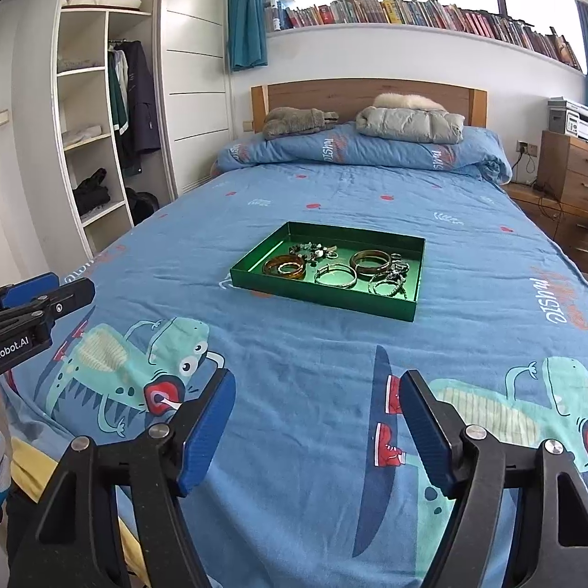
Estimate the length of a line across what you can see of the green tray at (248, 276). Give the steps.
Real span ≈ 31.0 cm
Edge pixels: (249, 252), (419, 280)
Span in pixels = √((419 - 249)² + (280 - 252)²) = 172 px
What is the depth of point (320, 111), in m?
1.34
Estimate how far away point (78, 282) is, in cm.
14.7
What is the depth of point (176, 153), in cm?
140.5
